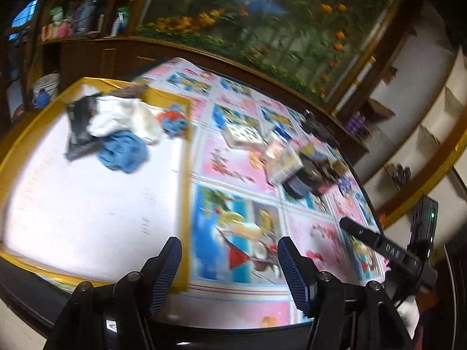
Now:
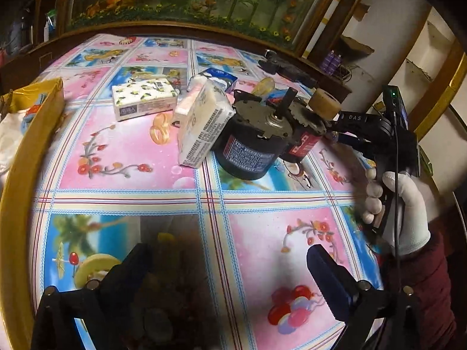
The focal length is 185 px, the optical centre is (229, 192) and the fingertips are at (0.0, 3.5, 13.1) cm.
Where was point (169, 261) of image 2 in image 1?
[265, 223]
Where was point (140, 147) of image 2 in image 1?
[245, 167]
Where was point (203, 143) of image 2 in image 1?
[285, 175]
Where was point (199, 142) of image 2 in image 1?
[283, 174]
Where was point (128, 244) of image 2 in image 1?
[247, 212]
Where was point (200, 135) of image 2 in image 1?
[284, 171]
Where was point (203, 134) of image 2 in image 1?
[286, 171]
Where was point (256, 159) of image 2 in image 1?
[304, 189]
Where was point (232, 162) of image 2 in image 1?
[292, 187]
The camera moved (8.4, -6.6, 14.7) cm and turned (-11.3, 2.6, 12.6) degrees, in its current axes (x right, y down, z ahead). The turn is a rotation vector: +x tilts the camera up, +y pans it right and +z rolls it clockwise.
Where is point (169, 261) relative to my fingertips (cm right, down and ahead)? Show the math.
Match in image 1: (265, 223)
Lens distortion: too large to triangulate
Estimated depth ≈ 11.6 cm
Right of the camera ≈ -4.1 cm
Down from the camera ≈ 4.7 cm
Offset = (right, down, depth) - fingertips = (-4.1, 4.7, 11.6) - (0.0, 3.5, 13.1) = (-4.1, 1.2, -1.5) cm
Is that point where the fingertips would close? maybe
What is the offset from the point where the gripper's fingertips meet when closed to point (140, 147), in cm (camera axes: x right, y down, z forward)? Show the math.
Match in image 1: (245, 167)
Lens distortion: too large to triangulate
Estimated depth ≈ 15.8 cm
Right of the camera ≈ -8.5 cm
Down from the camera ≈ -4.3 cm
Offset = (right, down, depth) - fingertips = (-8.5, -4.3, 15.8) - (0.0, 3.5, 13.1) = (-8.5, -7.8, 2.7) cm
Is that point where the fingertips would close? no
